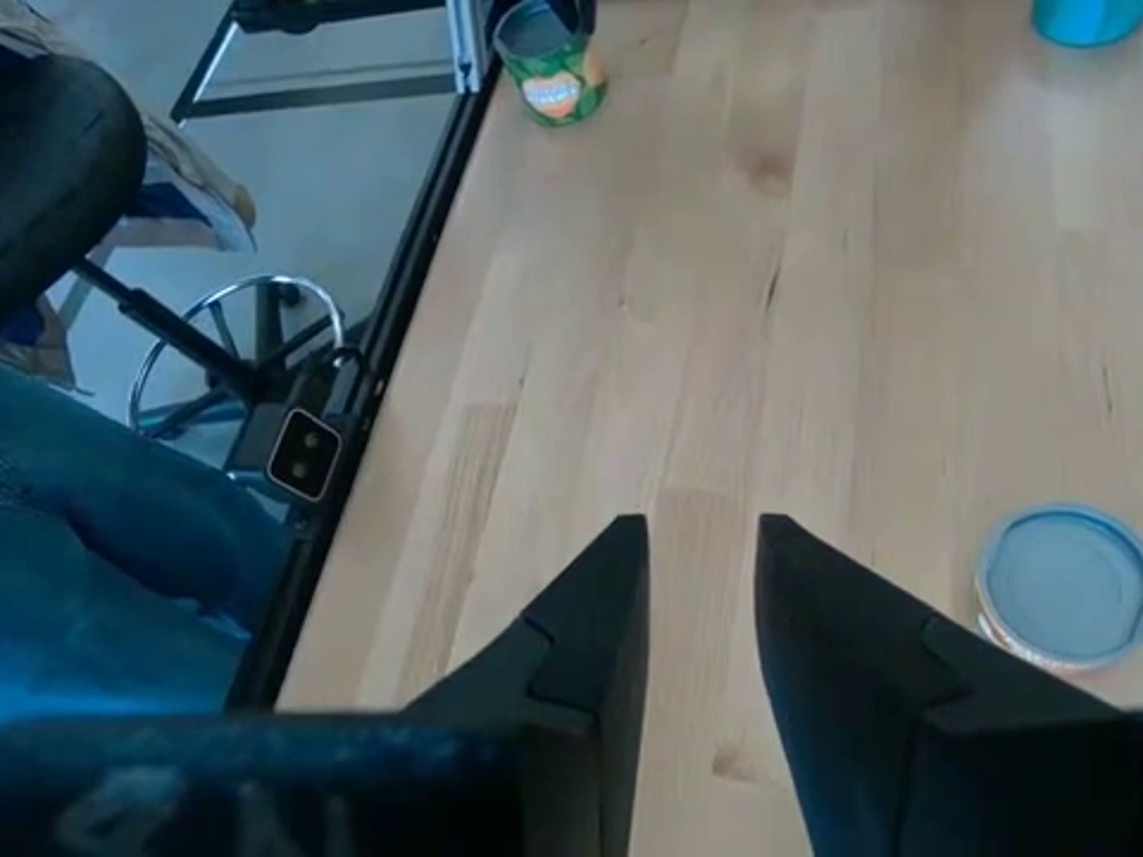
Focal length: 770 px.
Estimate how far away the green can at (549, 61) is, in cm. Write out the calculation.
Physical size ≈ 5.6 cm
Edge pixels: (514, 79), (589, 42)
Apparent size = √((589 - 514)² + (79 - 42)²) = 84 px
Distance = focal length · physical size / apparent size = 770 · 5.6 / 84 = 51.3 cm
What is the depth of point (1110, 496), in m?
0.34
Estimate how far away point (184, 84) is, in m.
2.31
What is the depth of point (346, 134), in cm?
194.6
